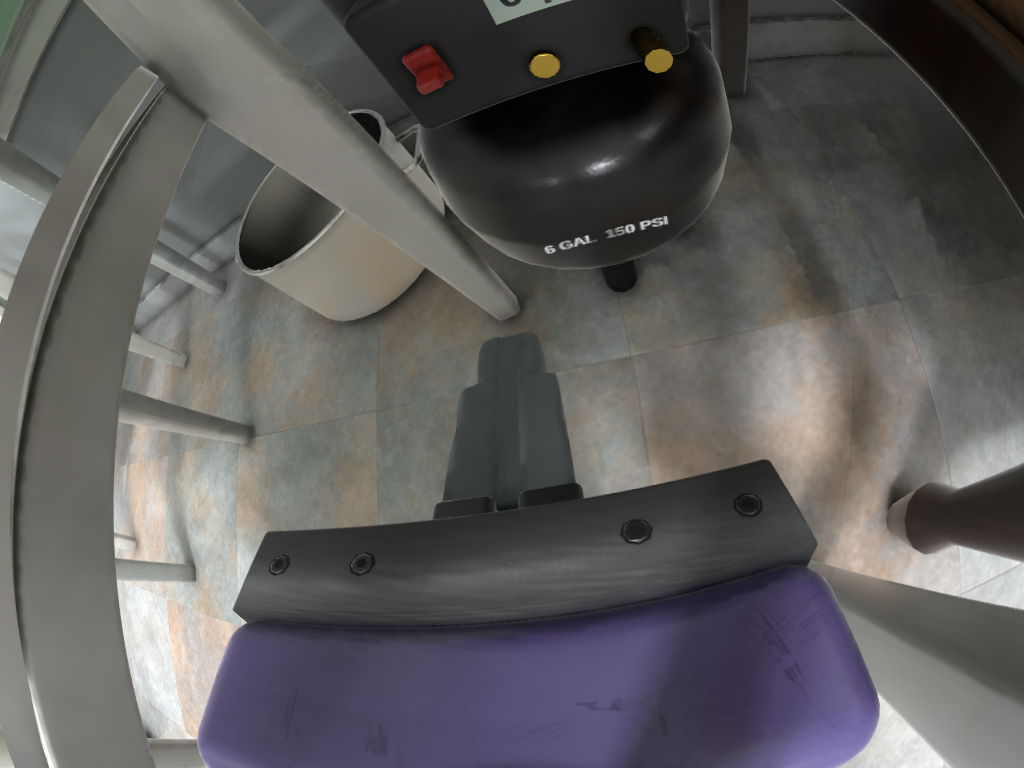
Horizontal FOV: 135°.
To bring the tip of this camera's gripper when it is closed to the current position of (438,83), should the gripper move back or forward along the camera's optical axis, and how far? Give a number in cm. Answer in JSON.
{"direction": "forward", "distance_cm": 3.8}

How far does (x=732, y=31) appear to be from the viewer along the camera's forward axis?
0.344 meters

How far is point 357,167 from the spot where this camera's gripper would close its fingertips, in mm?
175

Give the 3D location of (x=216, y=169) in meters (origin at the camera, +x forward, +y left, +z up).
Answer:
(0.589, 0.535, 0.388)

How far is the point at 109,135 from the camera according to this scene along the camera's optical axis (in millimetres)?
88

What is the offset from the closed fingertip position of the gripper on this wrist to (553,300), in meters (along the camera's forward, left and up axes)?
(0.313, -0.044, 0.086)

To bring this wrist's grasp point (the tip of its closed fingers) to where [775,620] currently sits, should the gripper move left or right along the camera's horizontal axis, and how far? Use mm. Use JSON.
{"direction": "right", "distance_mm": 30}

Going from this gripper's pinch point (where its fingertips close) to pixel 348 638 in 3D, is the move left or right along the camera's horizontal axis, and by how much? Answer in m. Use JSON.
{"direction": "left", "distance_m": 0.025}

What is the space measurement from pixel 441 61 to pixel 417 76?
0.016m

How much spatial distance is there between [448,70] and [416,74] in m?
0.019

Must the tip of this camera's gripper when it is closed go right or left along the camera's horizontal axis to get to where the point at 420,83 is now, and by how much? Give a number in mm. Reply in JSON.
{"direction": "left", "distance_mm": 51}

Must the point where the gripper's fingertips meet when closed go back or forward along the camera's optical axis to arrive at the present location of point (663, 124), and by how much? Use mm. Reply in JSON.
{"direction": "forward", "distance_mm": 93}

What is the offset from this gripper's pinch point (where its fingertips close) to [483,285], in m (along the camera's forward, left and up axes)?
(0.247, 0.029, 0.088)

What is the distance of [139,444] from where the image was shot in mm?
799

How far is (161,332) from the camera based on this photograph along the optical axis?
896 mm

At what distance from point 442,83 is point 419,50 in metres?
0.024

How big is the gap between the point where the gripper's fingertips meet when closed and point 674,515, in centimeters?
10.0

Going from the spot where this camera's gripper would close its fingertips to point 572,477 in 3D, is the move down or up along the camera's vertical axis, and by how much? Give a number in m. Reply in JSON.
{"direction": "down", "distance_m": 0.024}

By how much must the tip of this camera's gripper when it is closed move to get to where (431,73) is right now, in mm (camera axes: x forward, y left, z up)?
(36, 45, 163)

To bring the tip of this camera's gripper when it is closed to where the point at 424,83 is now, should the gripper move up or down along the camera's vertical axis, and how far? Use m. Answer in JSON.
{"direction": "up", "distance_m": 0.156}
